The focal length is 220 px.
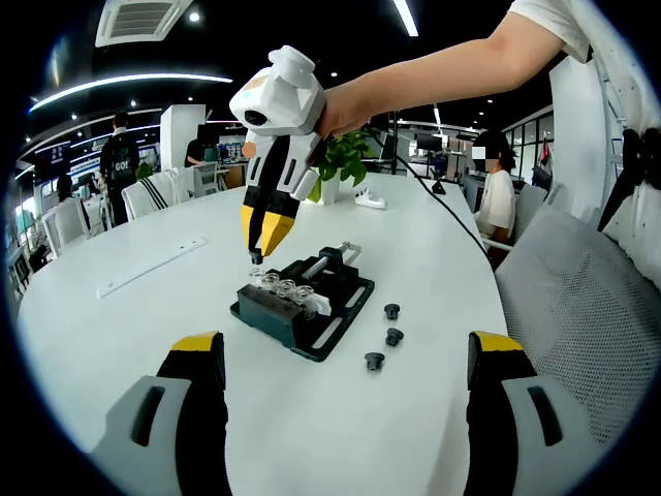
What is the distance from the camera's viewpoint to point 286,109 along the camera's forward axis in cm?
15.4

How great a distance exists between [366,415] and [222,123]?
679.7 centimetres

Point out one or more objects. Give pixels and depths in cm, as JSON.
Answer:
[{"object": "dark metal vise", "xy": [310, 321], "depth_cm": 20.7}, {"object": "small dark stopper", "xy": [256, 255], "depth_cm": 21.9}, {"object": "white table", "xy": [444, 259], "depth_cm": 39.1}]

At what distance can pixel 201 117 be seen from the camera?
4.095m

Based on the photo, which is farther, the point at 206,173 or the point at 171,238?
the point at 206,173

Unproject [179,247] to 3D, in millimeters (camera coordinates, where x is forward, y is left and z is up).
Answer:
(402, 375, -11)

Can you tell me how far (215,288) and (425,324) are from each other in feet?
0.964

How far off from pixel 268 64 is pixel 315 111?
4.440 metres

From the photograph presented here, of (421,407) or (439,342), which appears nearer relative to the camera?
(421,407)

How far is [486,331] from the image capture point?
0.695ft

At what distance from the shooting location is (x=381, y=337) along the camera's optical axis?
0.718 ft

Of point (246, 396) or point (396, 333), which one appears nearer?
point (246, 396)

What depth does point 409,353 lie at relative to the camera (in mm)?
196

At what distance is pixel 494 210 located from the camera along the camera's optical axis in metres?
0.959

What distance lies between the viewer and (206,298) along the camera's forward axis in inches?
10.21

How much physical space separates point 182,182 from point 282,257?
90.9 centimetres

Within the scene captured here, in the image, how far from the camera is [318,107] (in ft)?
0.594

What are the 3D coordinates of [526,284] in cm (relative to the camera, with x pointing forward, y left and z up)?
(24.4, -28.6, -6.5)
